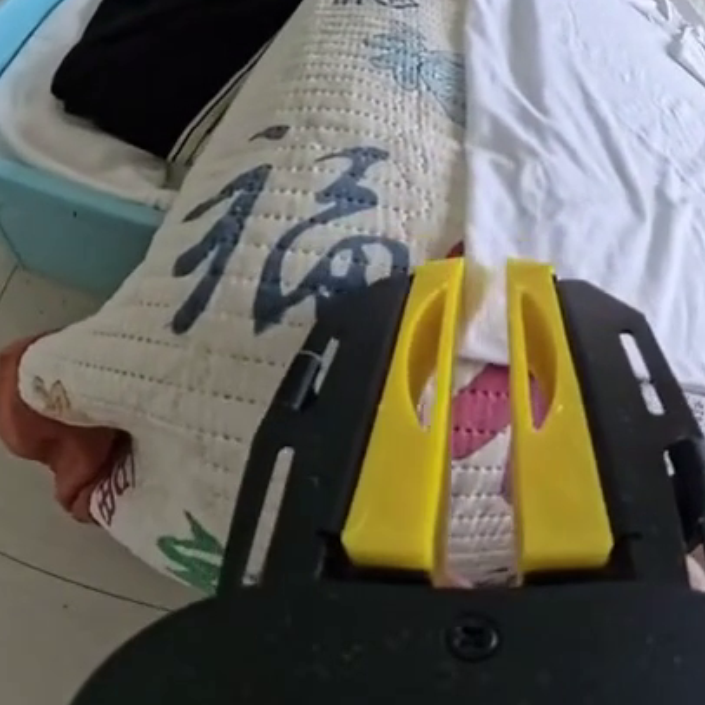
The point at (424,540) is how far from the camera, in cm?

Approx. 6.8cm.

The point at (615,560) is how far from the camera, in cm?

Approx. 6.1cm.

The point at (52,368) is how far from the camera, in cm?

Approx. 20.1cm.

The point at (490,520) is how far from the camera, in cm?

Approx. 17.2cm.

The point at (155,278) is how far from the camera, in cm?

Approx. 18.7cm.

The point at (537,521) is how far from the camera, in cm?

Approx. 6.6cm.

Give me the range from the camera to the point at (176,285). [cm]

Approx. 18.0cm.

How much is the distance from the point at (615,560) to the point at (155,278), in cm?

Approx. 17.9cm.

